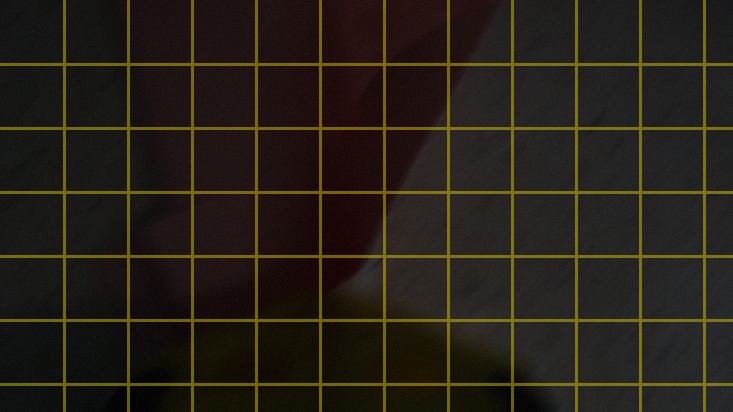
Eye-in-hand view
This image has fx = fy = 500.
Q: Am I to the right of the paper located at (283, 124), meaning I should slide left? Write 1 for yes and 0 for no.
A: 1
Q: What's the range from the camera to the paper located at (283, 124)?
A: 111 millimetres
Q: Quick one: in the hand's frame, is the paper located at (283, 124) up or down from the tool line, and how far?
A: 25 millimetres up
